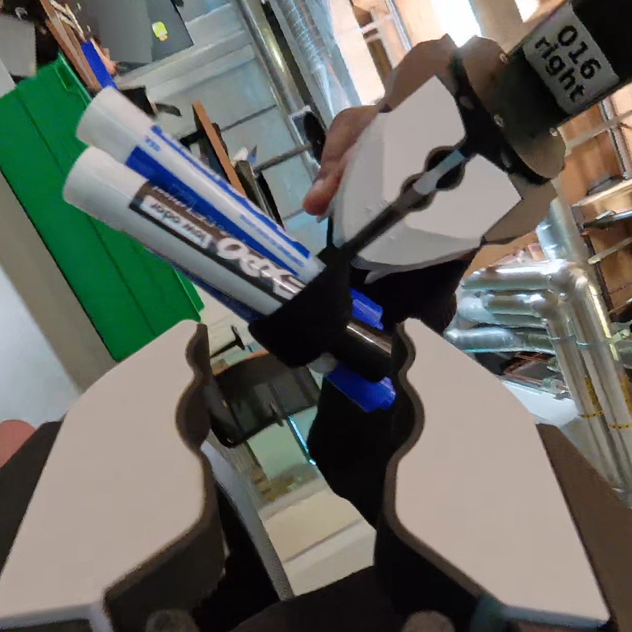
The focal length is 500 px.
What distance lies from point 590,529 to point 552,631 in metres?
0.018

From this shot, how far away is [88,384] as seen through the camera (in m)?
0.415

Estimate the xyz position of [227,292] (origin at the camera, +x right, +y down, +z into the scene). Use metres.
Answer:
(-0.028, -0.007, 0.158)

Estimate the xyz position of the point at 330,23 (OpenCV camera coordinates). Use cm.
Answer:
(11.9, -270.8, 497.1)

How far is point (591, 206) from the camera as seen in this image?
3166 mm

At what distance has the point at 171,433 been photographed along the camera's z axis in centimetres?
8.7

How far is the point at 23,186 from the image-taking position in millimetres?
490

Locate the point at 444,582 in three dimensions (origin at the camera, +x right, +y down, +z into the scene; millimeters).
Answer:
(17, 36, 64)

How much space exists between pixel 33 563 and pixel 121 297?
481 millimetres

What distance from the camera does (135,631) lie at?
62 mm

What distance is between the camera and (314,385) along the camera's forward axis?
2861 mm

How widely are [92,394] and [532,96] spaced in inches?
9.52

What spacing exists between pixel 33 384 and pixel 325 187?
23.4 centimetres

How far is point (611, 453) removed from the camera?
9.861ft

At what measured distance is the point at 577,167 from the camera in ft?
11.477

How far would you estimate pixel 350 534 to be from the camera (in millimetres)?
3588
